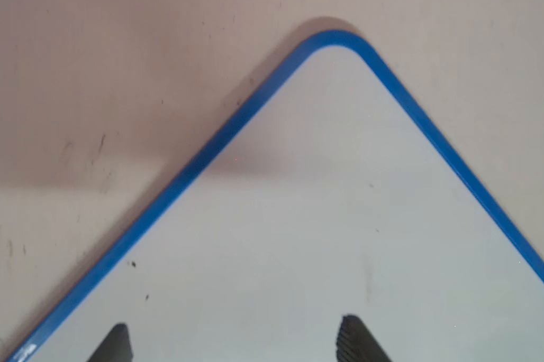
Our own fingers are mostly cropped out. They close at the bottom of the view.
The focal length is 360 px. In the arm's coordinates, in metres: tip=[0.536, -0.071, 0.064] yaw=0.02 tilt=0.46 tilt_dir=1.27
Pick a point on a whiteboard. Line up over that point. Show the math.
Whiteboard: pixel (327, 213)
Where the gripper would land: (204, 275)
Gap right in the image ≈ 0.050 m
Gap up in the image ≈ 0.022 m
Image right, in the arm's axes = (cos(yaw), sin(yaw)) = (cos(0.02), sin(0.02)) = (1.000, 0.020)
Image up, in the arm's axes = (-sin(yaw), cos(yaw)) = (-0.020, 1.000)
Move = gap right × image right + gap up × image up = 0.050 × (1.000, 0.020) + 0.022 × (-0.020, 1.000) = (0.050, 0.023) m
Target = tip + move = (0.536, -0.071) + (0.050, 0.023) = (0.586, -0.048) m
Distance to move = √(0.050² + 0.023²) = 0.055 m
Lined up to begin with (within 0.02 m)? 0.055 ≥ 0.02, so no
